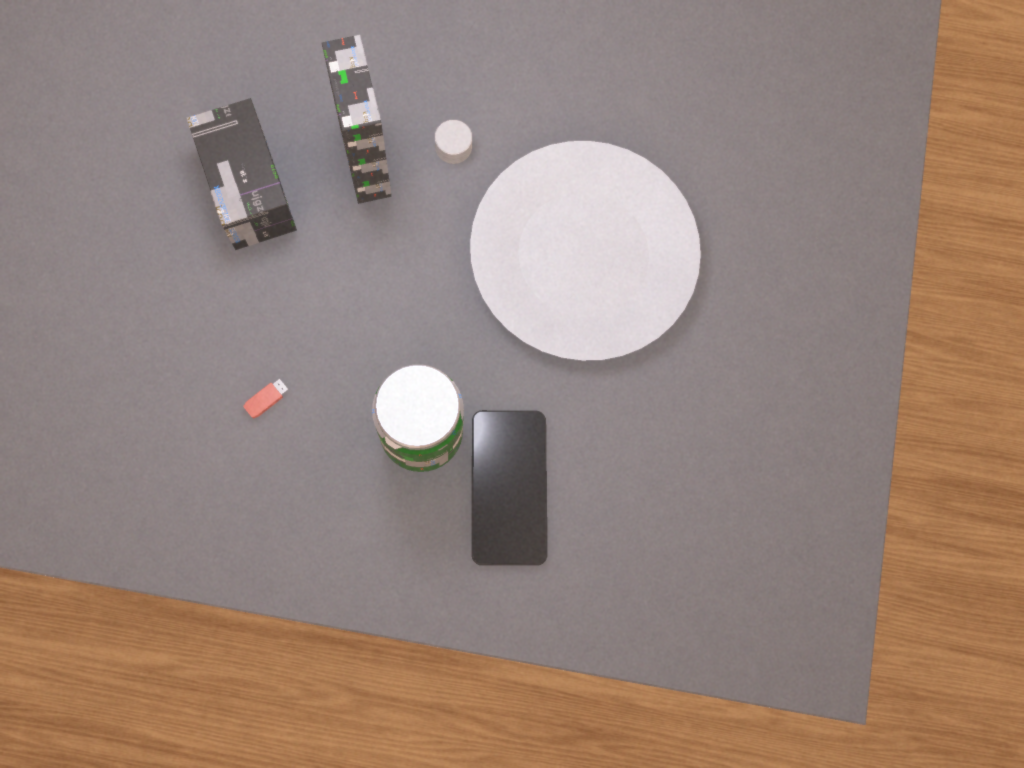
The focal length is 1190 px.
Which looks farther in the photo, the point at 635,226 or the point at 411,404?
the point at 635,226

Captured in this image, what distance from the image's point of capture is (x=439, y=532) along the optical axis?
120.8 centimetres

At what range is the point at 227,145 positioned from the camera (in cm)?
120.8

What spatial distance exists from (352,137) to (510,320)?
0.831 feet

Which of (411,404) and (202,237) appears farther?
(202,237)

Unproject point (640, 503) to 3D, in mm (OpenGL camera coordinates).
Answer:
(133, -123, -1224)

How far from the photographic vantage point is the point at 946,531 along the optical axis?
1.898 metres

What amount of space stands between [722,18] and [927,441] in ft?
2.905

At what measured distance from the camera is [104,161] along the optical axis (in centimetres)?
127.9

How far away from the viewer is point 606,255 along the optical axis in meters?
1.278

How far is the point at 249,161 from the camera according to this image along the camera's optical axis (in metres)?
1.205

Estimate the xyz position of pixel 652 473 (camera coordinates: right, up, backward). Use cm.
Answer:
(14.6, -9.3, -123.2)

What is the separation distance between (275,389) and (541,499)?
0.296 metres

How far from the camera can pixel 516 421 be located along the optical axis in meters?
1.229

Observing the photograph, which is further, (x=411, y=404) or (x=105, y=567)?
(x=105, y=567)

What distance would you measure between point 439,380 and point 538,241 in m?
0.248

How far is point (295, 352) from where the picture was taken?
124.2cm

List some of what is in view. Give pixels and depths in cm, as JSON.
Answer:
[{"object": "box", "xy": [358, 117], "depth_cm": 110.5}, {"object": "plug", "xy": [265, 399], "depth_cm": 122.1}]
